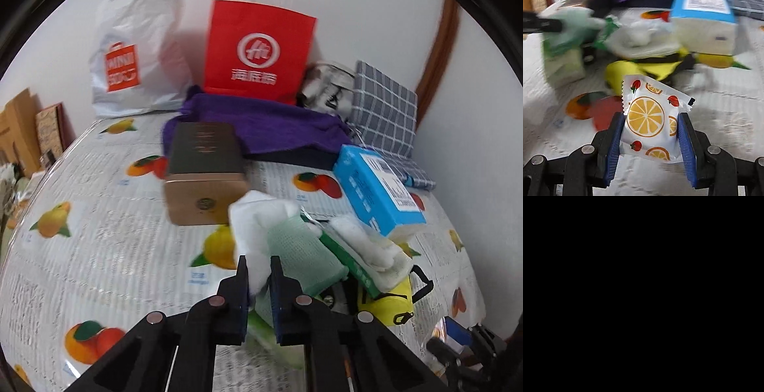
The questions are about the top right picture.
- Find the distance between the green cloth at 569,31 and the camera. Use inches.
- It's 8.3 in away.
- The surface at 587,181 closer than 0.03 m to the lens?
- no
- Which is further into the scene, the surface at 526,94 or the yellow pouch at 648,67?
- The surface at 526,94, it's more distant.
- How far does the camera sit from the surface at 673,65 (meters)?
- Maybe 0.184 m.
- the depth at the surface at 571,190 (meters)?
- 0.053 m, roughly.
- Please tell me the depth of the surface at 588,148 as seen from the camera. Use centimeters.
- It's 7.9 cm away.
